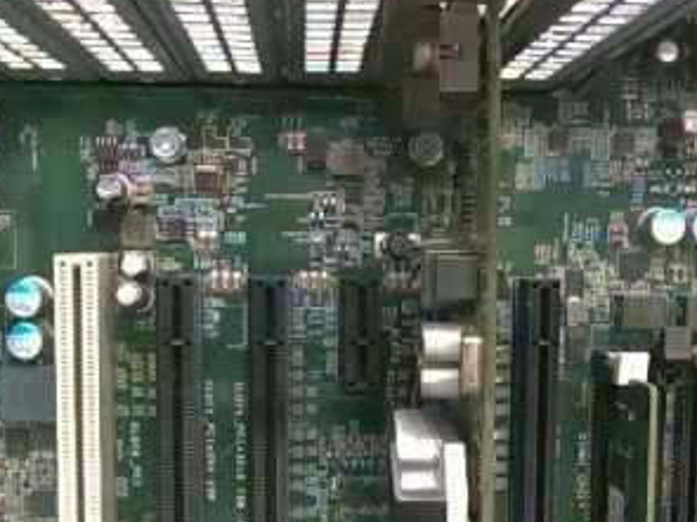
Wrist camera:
What depth does the camera see the green motherboard @ <268, 192> at? Report lengths in centimeters.
Answer:
21.7cm
Estimate the distance from the camera to the point at <499, 492>. Report lengths in centimeters.
Answer:
21.8cm
Check the photo: how much farther is the point at <350, 409> than the point at <409, 41>? Report lengths in centimeters.
Answer:
5.0cm
The point at <270, 315> is how far from the camera? Report lengths in centimeters.
Answer:
21.4cm
Depth to the point at <265, 353>, please. Report lengths in centimeters.
Answer:
21.4cm
Compute the depth of the point at <48, 98> in camera coordinates. Report lengths in centimeters.
Answer:
21.5cm
